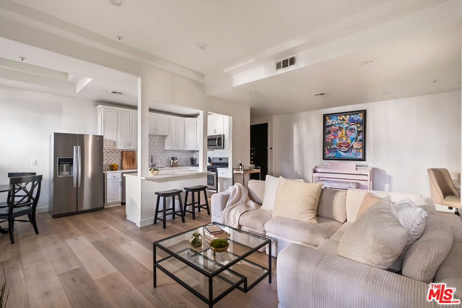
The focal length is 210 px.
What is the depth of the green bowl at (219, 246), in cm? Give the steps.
Edge pixels: (209, 244), (229, 244)
Real span ≈ 17.0 cm
Span in pixels = 229 - 209 = 20 px
Distance = focal length * real span / span in pixels = 210 * 17.0 / 20 = 178.5 cm
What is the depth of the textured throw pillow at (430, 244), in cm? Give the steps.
Edge pixels: (440, 216), (405, 276)
Real span ≈ 36.0 cm
Span in pixels = sqrt((440 - 405)^2 + (276 - 216)^2) = 69 px
Distance = focal length * real span / span in pixels = 210 * 36.0 / 69 = 109.6 cm
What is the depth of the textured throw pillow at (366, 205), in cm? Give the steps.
Edge pixels: (355, 218), (381, 197)
Real span ≈ 31.3 cm
Span in pixels = sqrt((381 - 355)^2 + (218 - 197)^2) = 33 px
Distance = focal length * real span / span in pixels = 210 * 31.3 / 33 = 199.2 cm
